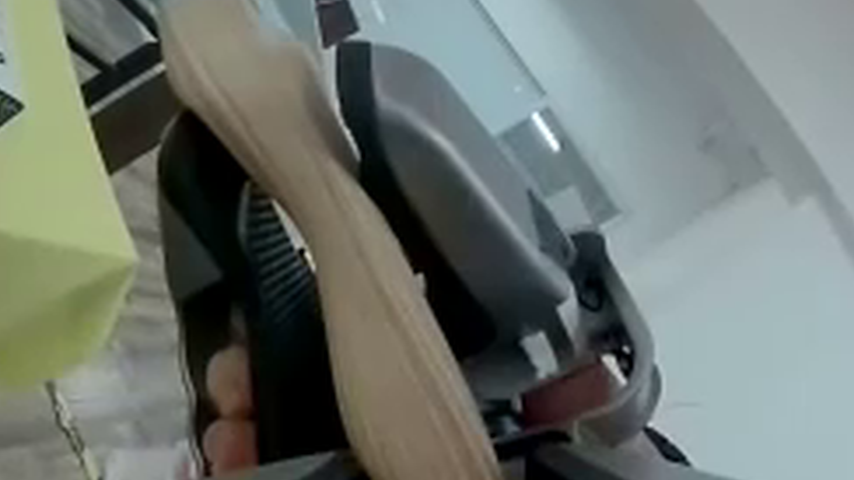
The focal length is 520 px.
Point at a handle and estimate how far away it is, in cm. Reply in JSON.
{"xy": [362, 334], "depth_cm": 9.8}
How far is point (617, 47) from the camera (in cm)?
330.3
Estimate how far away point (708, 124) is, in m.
3.16
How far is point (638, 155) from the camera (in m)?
3.27
